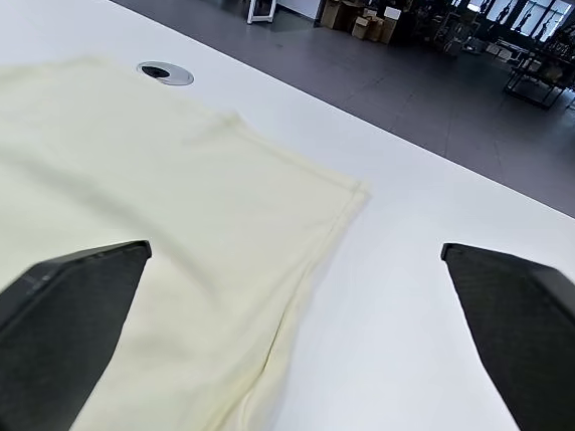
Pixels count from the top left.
The vector from the surface at <145, 119> to the surface at <490, 266> has a length of 29 cm.
The vector from the surface at <237, 220> to the surface at <109, 236> has a length of 8 cm.
The vector from the surface at <234, 219> to the surface at <361, 121> has a length of 27 cm.
The distance between the lens and the surface at <234, 219> is 21 cm.
As far as I can tell, the surface at <253, 395> is 13 cm from the camera.
Relative to the camera, the surface at <145, 119> is deeper than the surface at <237, 220> by 7 cm.
